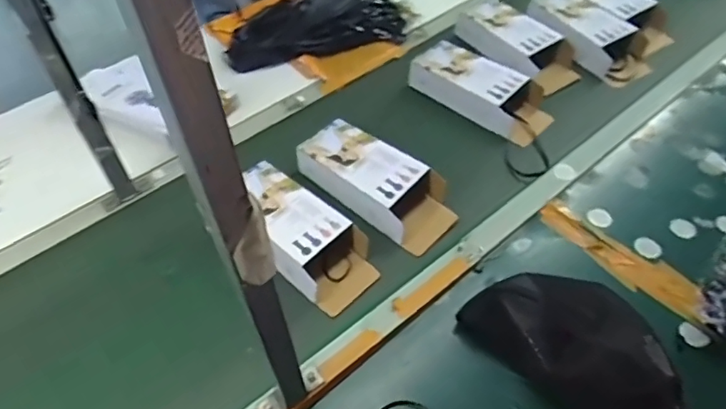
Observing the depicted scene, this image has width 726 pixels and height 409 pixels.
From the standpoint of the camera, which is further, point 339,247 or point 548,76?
point 548,76

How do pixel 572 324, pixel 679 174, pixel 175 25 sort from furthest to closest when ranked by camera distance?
pixel 679 174, pixel 572 324, pixel 175 25

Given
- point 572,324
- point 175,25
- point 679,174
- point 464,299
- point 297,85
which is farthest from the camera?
point 297,85

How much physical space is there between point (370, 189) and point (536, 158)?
0.295 metres

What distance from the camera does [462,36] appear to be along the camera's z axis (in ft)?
3.738

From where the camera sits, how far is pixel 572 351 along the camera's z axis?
25.03 inches

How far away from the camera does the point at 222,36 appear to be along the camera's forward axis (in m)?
1.180

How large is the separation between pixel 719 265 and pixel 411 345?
1.341ft

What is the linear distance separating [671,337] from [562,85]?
0.558m

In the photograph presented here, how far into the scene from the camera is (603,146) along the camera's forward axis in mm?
1115

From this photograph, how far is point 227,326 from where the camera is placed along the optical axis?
2.262ft

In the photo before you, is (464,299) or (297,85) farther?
(297,85)

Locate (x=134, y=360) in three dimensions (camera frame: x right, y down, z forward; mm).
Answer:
(-276, 188, 672)

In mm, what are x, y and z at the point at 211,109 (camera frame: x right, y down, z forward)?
(-91, -57, 332)

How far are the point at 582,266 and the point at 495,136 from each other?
0.268 m

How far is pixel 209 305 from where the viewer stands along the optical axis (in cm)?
70.0

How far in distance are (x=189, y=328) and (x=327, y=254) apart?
8.27 inches

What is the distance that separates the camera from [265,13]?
114.3 cm

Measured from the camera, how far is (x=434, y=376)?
2.253 ft

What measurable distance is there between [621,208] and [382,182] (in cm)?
37.1

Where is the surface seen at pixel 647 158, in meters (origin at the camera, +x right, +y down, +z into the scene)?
(0.463, -0.075, 0.902)

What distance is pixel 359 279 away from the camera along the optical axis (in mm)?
758

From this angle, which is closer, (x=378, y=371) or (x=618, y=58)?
(x=378, y=371)
